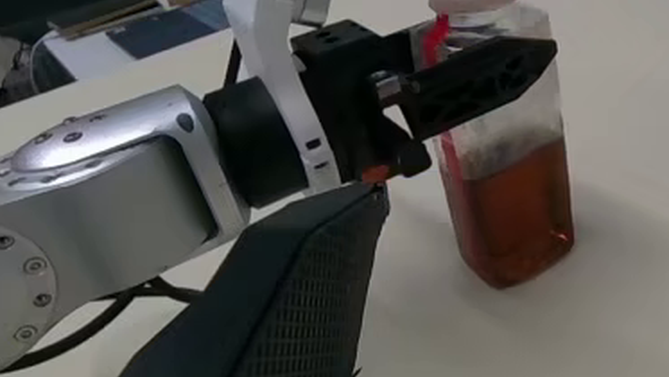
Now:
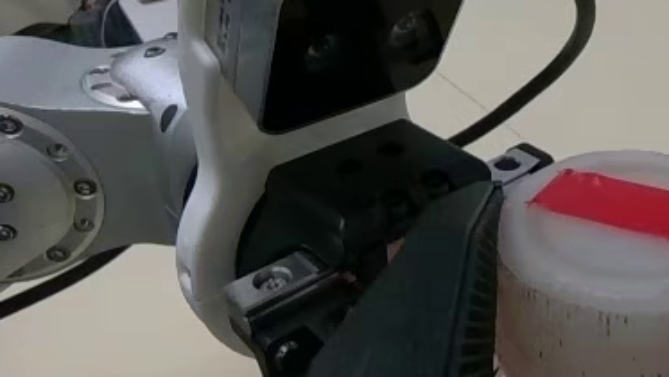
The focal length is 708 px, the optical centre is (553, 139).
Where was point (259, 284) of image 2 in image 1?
moved
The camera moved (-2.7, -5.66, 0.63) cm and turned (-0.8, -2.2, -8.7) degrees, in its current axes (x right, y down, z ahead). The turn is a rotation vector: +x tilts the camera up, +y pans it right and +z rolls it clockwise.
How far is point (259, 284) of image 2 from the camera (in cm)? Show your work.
Match in image 1: it moved, so can't triangulate
Depth ~ 13.8 cm
